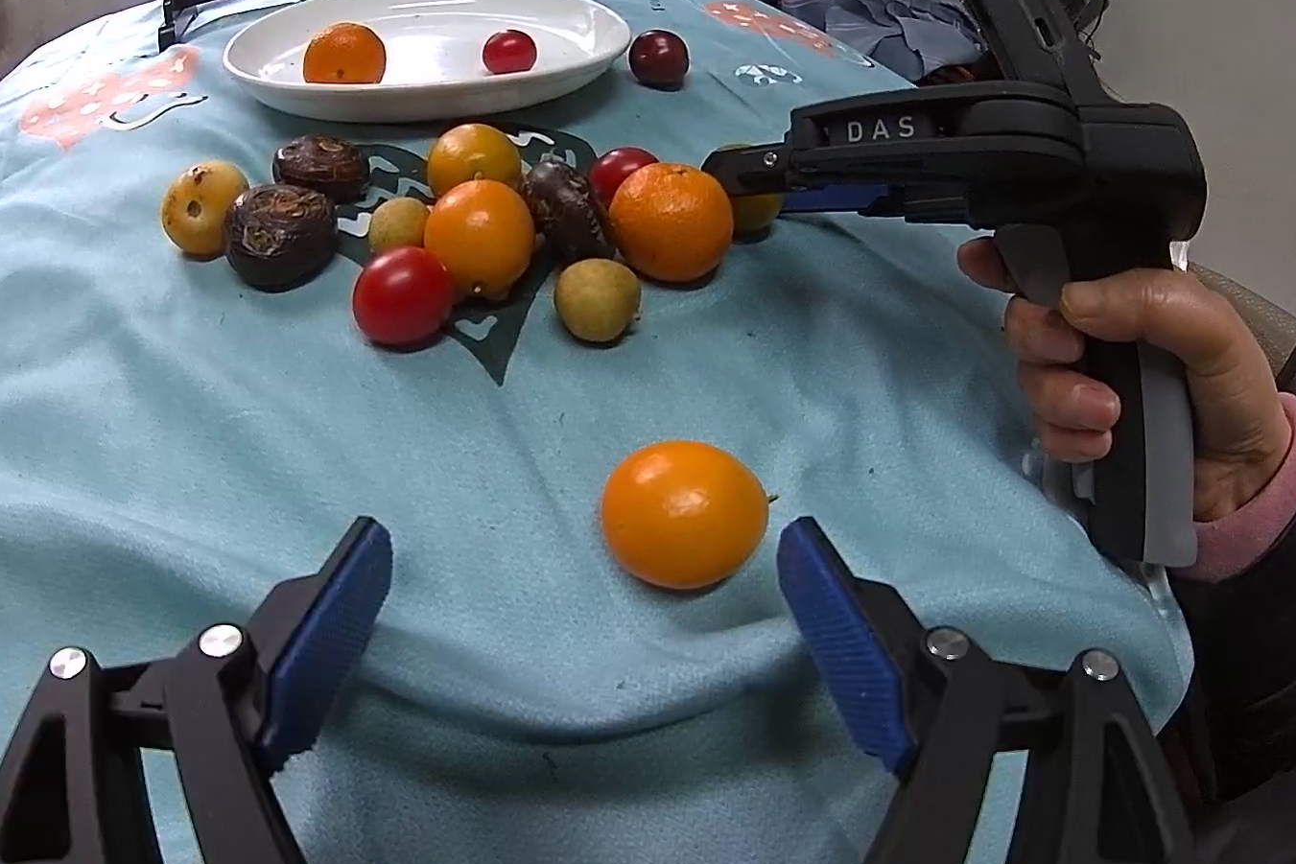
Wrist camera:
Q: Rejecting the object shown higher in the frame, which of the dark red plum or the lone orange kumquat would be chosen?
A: The lone orange kumquat
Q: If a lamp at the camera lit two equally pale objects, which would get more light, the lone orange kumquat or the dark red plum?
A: The lone orange kumquat
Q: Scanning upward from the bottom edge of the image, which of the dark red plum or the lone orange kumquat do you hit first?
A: The lone orange kumquat
